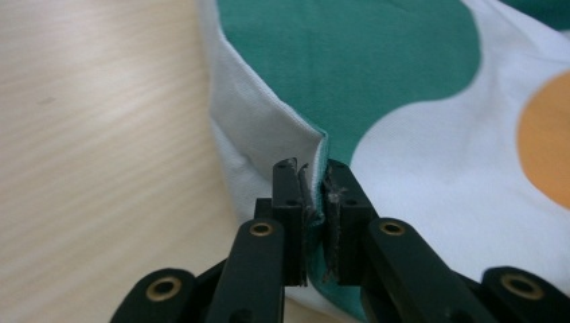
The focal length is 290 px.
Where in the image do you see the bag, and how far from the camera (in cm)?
(289,127), 12.9 cm

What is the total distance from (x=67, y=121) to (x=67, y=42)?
99mm

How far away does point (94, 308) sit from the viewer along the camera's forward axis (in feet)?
0.417

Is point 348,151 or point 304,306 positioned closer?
point 304,306

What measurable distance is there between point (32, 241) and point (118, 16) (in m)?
0.221

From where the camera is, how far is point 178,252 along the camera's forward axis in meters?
0.143

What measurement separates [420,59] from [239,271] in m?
0.230

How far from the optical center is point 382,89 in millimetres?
209

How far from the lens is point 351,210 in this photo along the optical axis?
75 mm

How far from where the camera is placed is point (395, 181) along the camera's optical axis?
170 mm

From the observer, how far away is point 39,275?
13.5 centimetres

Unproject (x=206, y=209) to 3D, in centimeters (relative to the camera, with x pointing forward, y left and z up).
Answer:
(15.8, 4.2, -2.6)

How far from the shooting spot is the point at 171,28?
265mm

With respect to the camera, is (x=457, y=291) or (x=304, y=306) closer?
(x=457, y=291)

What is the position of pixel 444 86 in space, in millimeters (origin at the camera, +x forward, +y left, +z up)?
(219, -122, 56)

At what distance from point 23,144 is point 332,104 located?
7.76 inches

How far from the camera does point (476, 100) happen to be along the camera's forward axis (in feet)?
0.711

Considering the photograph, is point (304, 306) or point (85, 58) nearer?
point (304, 306)
